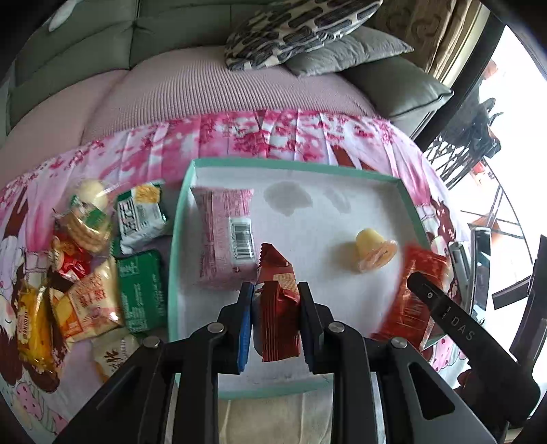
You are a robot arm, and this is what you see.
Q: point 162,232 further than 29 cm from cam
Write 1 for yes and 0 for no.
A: 0
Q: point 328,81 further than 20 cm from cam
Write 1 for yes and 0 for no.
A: 1
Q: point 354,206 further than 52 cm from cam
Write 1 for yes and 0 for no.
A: 0
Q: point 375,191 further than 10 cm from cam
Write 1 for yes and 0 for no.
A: 1
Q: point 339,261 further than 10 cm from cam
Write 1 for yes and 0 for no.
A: 1
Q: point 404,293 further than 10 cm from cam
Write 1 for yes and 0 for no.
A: 1
